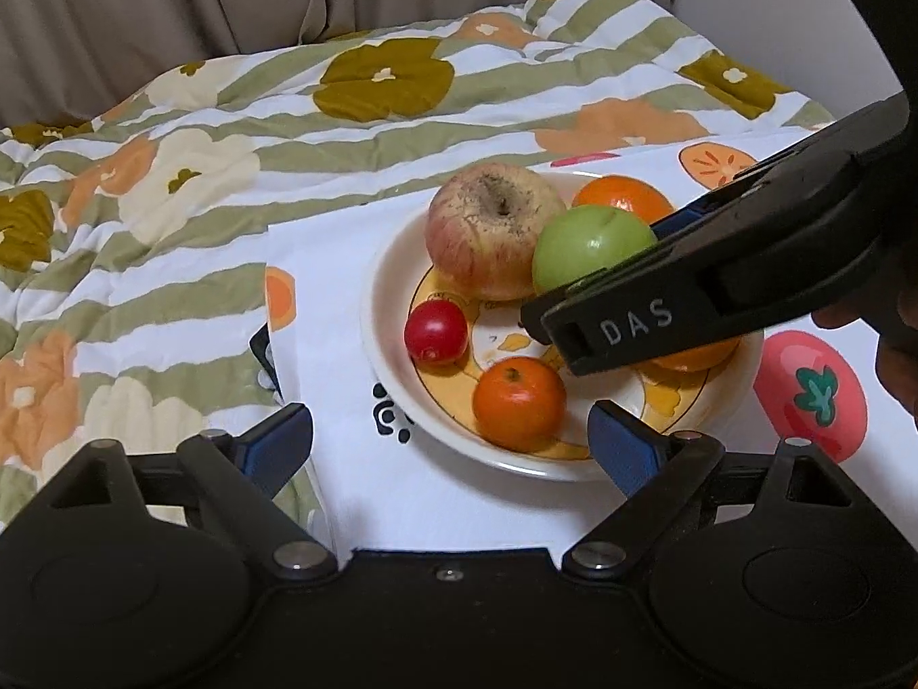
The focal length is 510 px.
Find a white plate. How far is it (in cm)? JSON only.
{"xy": [384, 361], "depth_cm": 21.6}
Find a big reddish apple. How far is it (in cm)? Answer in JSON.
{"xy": [493, 229], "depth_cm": 22.8}
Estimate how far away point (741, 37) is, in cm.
107.3
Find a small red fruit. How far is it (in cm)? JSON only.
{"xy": [435, 332], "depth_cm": 23.3}
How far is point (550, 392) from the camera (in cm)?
20.2
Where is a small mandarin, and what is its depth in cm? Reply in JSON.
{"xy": [518, 403], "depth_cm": 19.8}
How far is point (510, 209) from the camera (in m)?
0.236
